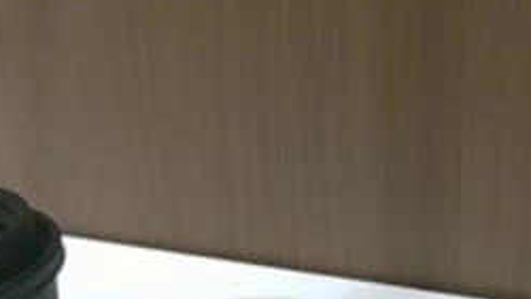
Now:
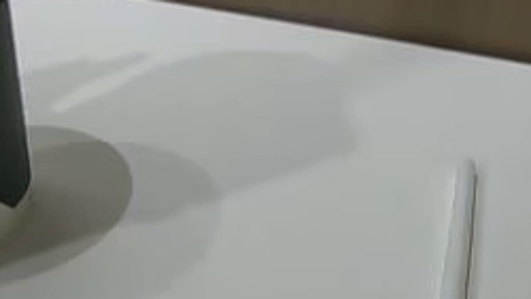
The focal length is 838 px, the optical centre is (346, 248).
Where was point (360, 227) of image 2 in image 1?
out of view
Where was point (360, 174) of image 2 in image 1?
out of view
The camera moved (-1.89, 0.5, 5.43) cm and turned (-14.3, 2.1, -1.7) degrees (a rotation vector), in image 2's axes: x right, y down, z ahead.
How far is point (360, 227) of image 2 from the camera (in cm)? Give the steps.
Match in image 1: out of view, so can't triangulate
Depth ≈ 30.5 cm
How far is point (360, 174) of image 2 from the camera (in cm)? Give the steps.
Match in image 1: out of view, so can't triangulate
Depth ≈ 32.7 cm
